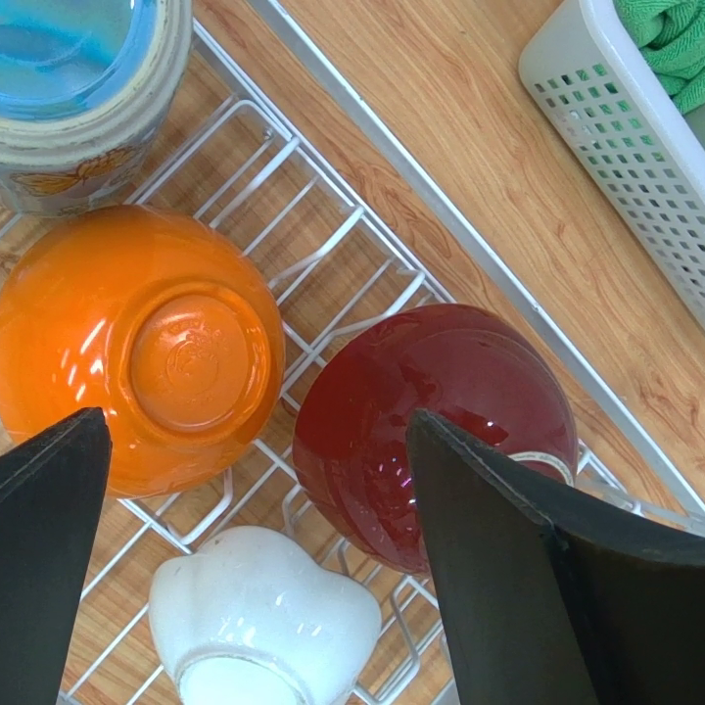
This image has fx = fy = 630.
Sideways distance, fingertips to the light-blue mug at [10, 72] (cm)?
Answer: 6.0 centimeters left
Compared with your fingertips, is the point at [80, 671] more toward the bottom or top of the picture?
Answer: bottom
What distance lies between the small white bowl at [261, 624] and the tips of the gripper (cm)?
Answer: approximately 11.8 centimeters
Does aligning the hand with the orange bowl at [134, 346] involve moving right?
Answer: no
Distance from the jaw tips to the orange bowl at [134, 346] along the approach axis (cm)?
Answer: approximately 4.3 centimeters
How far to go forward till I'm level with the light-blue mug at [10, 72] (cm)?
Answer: approximately 6.6 centimeters
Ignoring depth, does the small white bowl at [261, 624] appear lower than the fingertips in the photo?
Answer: yes
